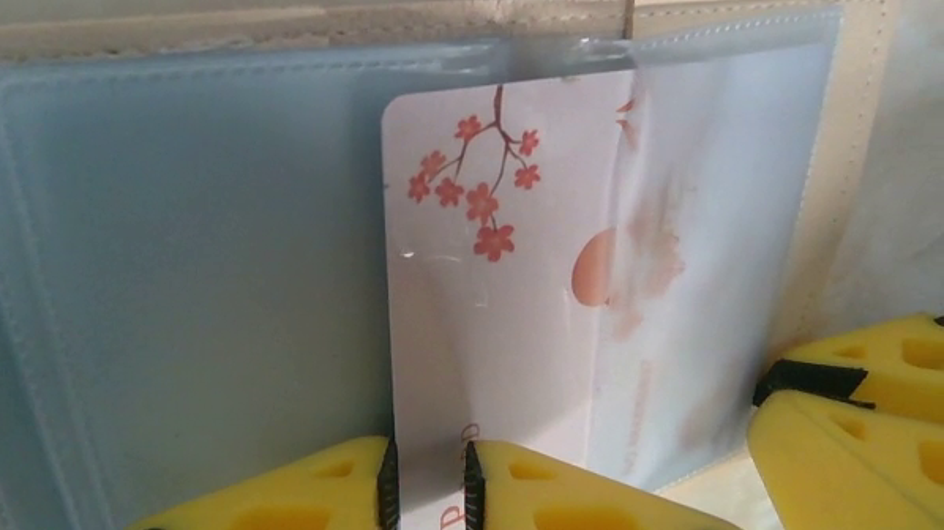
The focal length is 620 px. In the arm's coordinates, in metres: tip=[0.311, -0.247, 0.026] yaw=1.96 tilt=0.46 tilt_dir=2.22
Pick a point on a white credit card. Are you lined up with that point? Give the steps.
White credit card: pixel (502, 333)
Where the gripper would land: (423, 453)
Offset right in the image ~ 0.013 m
Offset up in the image ~ 0.018 m
Image right, in the arm's axes = (cos(yaw), sin(yaw)) = (cos(1.96), sin(1.96)) = (-0.379, 0.925)
Image up, in the arm's axes = (-sin(yaw), cos(yaw)) = (-0.925, -0.379)
Move = offset right * image right + offset up * image up = 0.013 * (-0.379, 0.925) + 0.018 * (-0.925, -0.379) = (-0.022, 0.005) m
Goal = tip + move = (0.311, -0.247) + (-0.022, 0.005) = (0.289, -0.242) m
Length of the move = sqrt((-0.022)**2 + 0.005**2) = 0.023 m
Lined up (within 0.02 m)? 0.023 >= 0.02, so no
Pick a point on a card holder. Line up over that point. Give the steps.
Card holder: pixel (827, 174)
Where the gripper would land: (423, 453)
Offset right in the image ~ 0.093 m
Offset up in the image ~ 0.034 m
Image right, in the arm's axes = (cos(yaw), sin(yaw)) = (cos(1.96), sin(1.96)) = (-0.379, 0.925)
Image up, in the arm's axes = (-sin(yaw), cos(yaw)) = (-0.925, -0.379)
Move = offset right * image right + offset up * image up = 0.093 * (-0.379, 0.925) + 0.034 * (-0.925, -0.379) = (-0.067, 0.073) m
Goal = tip + move = (0.311, -0.247) + (-0.067, 0.073) = (0.244, -0.174) m
Length of the move = sqrt((-0.067)**2 + 0.073**2) = 0.099 m
Lined up to begin with (within 0.02 m)? 0.099 >= 0.02, so no
